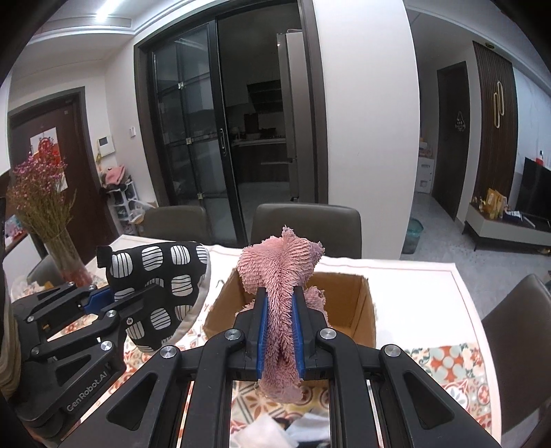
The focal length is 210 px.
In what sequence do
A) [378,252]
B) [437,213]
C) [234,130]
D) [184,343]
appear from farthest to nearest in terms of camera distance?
[234,130]
[437,213]
[378,252]
[184,343]

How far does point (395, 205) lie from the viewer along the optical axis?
125.6 centimetres

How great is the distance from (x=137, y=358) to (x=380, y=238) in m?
1.53

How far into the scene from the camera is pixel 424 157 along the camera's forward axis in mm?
2582

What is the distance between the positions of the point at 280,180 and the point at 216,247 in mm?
2882

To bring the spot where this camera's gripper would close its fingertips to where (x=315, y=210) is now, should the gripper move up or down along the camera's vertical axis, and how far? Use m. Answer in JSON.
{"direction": "up", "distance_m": 0.122}

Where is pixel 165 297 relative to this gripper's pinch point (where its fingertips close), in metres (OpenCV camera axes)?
(-0.084, 0.007, 0.005)

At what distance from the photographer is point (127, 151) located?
5.139 feet

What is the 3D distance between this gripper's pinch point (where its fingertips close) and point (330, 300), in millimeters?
266

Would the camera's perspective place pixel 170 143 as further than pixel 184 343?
Yes

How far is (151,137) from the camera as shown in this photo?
150.7cm

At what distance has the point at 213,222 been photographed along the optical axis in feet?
6.33

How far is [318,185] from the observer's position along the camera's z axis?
1346 millimetres

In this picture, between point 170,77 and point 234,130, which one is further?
point 234,130

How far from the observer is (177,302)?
0.468ft

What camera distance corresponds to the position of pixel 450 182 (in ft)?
7.01

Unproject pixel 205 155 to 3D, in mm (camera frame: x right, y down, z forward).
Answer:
(-593, -663, 1559)

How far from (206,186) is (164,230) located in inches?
39.60

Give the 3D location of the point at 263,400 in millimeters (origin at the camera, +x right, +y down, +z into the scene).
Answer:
(-27, 282, 286)

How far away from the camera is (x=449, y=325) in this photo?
0.34 m

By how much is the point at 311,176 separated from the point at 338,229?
910 mm

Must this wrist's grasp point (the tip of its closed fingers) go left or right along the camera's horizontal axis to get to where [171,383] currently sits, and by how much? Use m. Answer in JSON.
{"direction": "left", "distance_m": 0.036}

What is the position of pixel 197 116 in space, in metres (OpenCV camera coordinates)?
(-0.641, -0.943, 1.381)

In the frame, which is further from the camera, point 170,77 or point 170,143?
point 170,143

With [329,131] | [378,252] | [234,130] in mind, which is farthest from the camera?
[234,130]

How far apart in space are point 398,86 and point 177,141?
1.71 meters

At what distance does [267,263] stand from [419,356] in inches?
16.04
